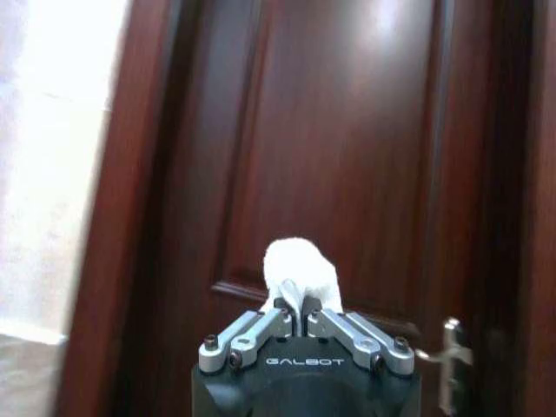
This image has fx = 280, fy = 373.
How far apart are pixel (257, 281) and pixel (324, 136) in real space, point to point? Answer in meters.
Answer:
Roughly 0.266 m.
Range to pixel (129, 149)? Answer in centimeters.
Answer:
Roughly 48.0 cm.
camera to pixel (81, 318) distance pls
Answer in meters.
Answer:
Roughly 0.455 m.
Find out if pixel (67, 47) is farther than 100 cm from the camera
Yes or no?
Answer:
No.
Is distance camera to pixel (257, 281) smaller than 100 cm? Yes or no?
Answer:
Yes.
